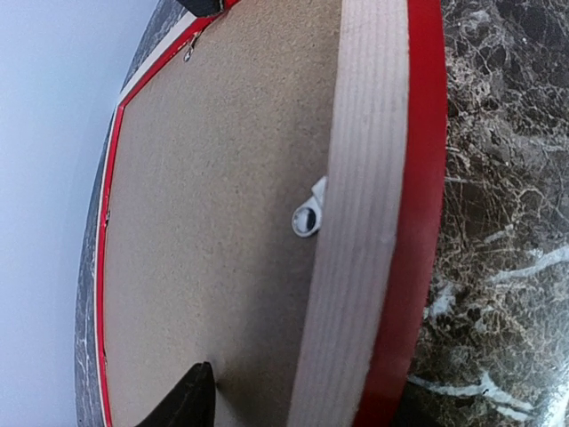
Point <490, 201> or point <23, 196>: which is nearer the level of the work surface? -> point <490, 201>
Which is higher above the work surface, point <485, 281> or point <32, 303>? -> point <32, 303>
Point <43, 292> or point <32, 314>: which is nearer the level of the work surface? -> point <43, 292>
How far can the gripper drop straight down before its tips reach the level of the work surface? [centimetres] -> 5.7
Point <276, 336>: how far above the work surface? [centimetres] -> 6.9
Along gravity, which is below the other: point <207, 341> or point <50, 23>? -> point <207, 341>
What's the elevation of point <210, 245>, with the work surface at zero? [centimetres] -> 6.5
